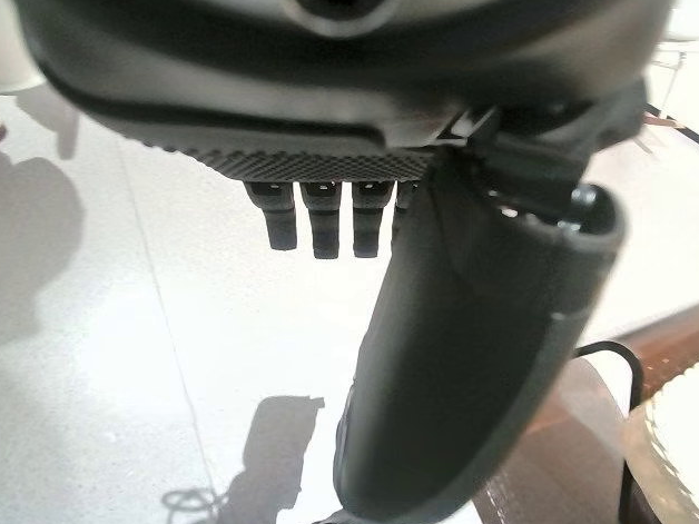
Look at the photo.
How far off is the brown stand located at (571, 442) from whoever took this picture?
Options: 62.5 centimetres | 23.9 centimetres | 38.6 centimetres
62.5 centimetres

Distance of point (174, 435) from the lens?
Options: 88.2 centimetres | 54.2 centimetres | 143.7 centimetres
54.2 centimetres

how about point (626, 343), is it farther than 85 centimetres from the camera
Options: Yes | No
No

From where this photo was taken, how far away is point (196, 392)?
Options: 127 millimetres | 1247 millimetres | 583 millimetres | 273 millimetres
583 millimetres

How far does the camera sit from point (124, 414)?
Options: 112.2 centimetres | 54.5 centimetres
54.5 centimetres

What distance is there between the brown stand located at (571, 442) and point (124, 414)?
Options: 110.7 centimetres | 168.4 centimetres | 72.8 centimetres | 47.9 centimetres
72.8 centimetres

